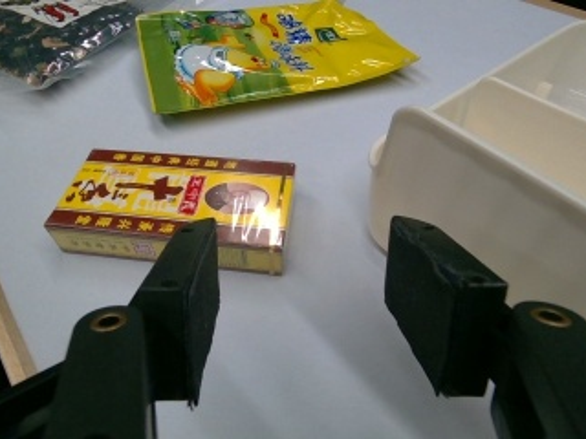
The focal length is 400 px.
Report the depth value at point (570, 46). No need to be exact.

0.27 m

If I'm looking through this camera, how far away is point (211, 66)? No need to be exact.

0.29 m

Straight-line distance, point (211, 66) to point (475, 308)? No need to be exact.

0.27 m

